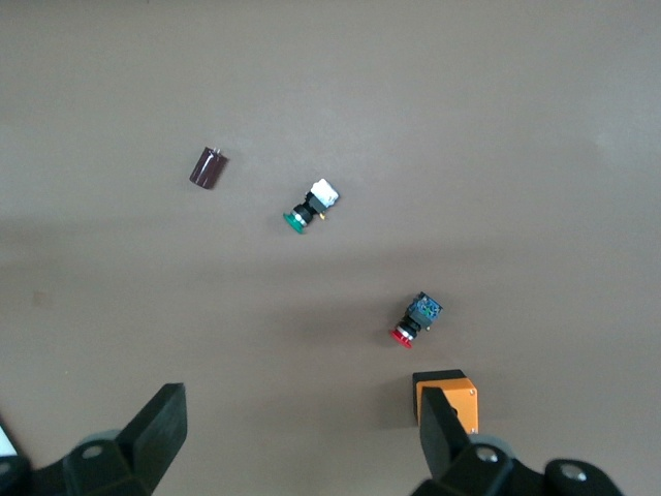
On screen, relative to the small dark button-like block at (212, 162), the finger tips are lower.
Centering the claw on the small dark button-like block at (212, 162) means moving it 149 mm to the left and 133 mm up.
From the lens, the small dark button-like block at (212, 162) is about 540 mm away.
